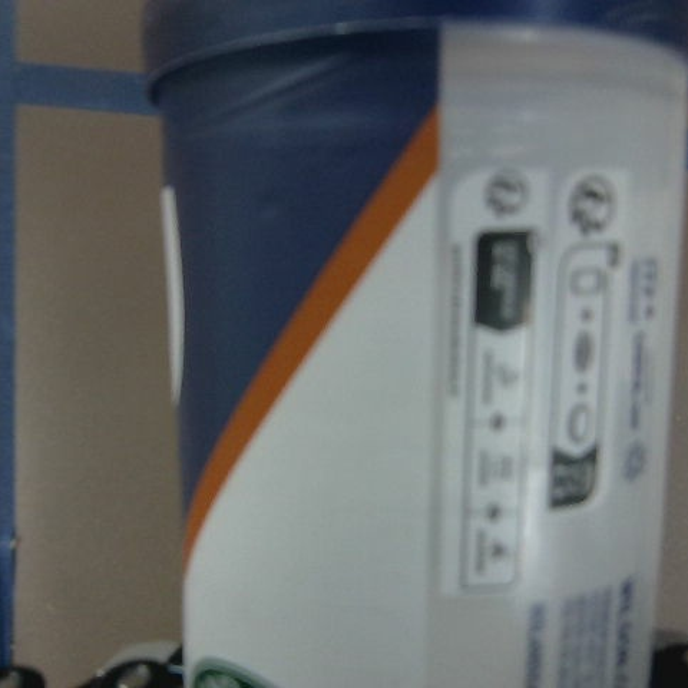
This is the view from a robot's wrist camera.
Question: Where does the bucket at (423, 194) lie vertically with respect to the gripper's line of approach, according to the wrist camera?
Answer: Up by 8.3 centimeters.

